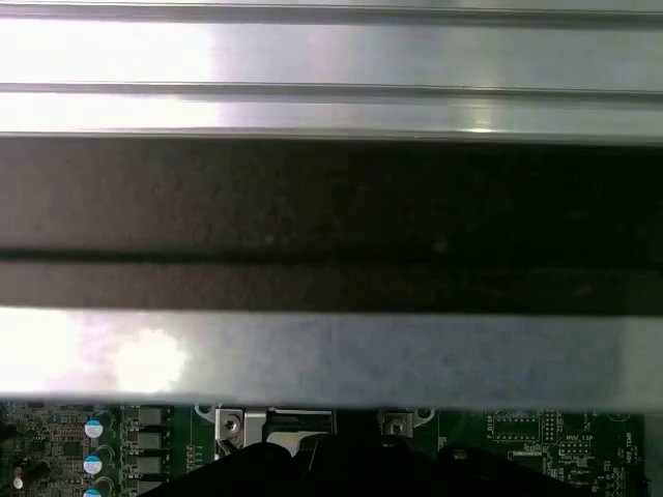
For point 526,49 and point 106,473, which is farther from the camera?
Point 526,49

Along the viewing direction, how far away is point 423,438?
176 mm

What is the depth value of point 185,446?
176 mm

how far away is point 120,434 from the camera in this shot
176 mm

Point 443,87 — depth?
202 mm

Estimate the camera's range to point 195,467.
176 mm

